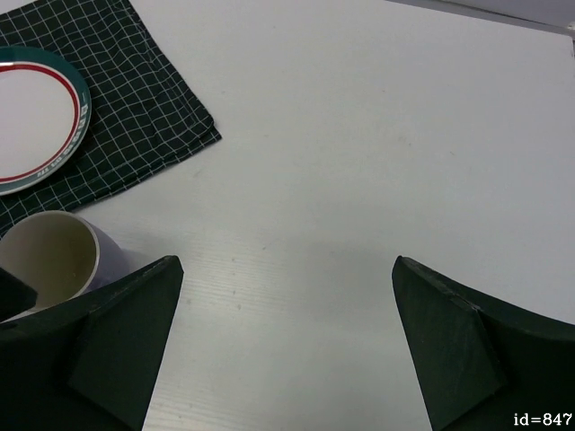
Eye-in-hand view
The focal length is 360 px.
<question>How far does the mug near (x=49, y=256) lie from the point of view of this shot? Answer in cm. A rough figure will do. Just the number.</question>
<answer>32</answer>
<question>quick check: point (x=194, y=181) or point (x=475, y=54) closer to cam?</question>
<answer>point (x=194, y=181)</answer>
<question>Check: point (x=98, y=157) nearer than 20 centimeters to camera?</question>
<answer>No</answer>
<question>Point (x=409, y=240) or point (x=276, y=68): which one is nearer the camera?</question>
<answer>point (x=409, y=240)</answer>
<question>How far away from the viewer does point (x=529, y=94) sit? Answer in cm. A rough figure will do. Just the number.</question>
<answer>48</answer>
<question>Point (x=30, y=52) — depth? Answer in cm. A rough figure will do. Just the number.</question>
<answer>43</answer>
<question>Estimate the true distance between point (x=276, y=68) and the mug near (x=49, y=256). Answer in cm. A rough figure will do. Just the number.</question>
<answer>34</answer>
